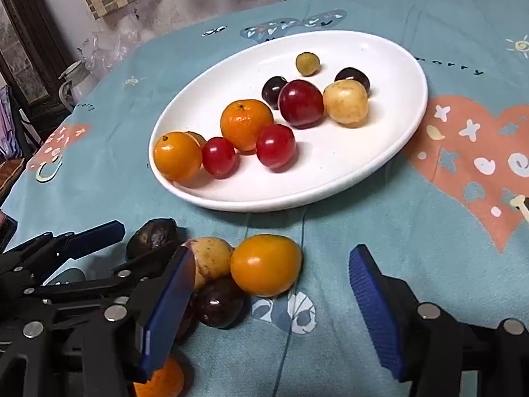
To fit around the yellow fruit at column 265, row 265, the fingers should spread 0.039 meters.
Going straight from the white oval plate at column 335, row 156 to the red apple at column 301, row 106 covers 0.050 meters.
In reality, the red apple at column 301, row 106 is 0.037 meters wide.
Of the red apple at column 301, row 106 and the yellow fruit at column 265, row 265, the one with the larger depth is the red apple.
